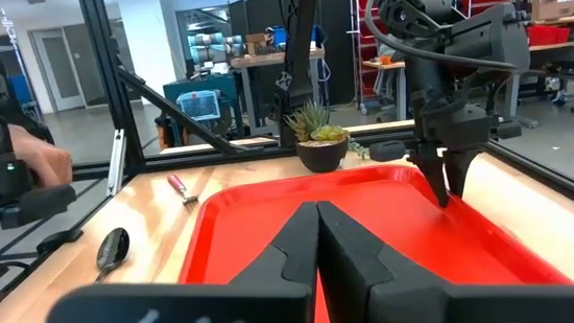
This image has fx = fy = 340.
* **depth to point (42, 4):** 422 cm
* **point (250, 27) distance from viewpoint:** 315 cm
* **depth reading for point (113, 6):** 445 cm
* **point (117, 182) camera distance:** 67 cm
